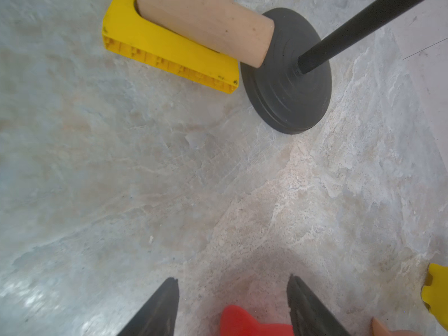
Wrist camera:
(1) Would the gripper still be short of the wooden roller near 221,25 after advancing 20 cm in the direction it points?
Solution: No
